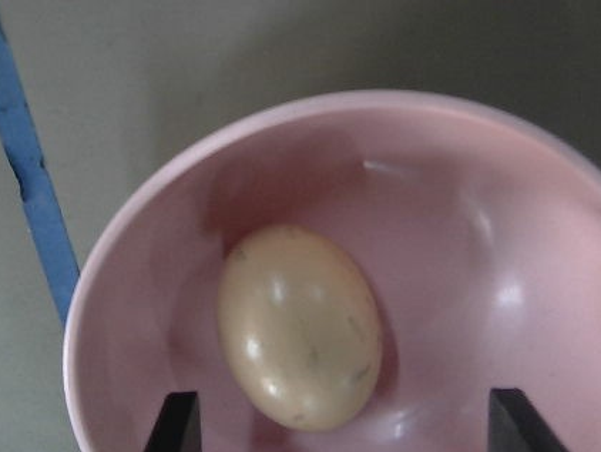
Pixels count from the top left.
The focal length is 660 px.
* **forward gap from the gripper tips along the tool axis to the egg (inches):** 0.2
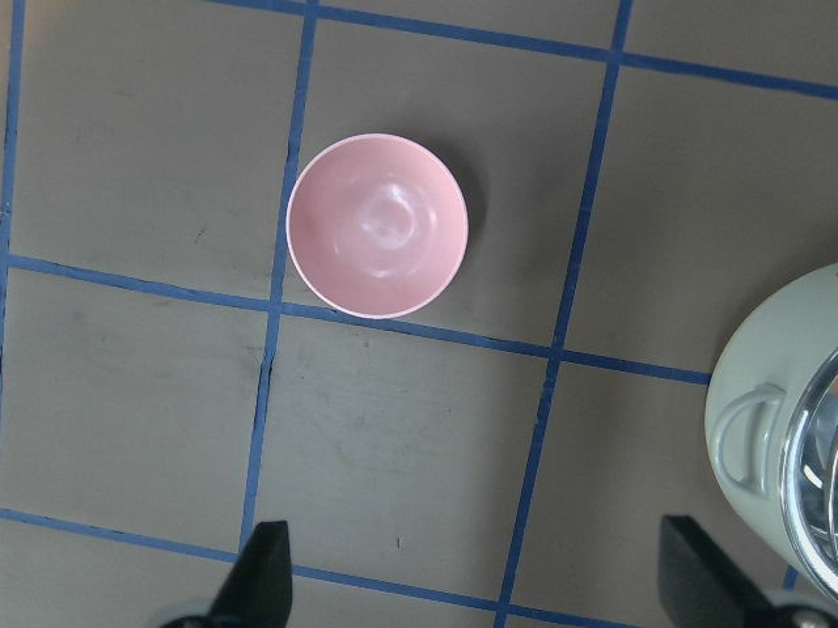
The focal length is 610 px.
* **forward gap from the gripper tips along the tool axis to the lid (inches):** 8.4
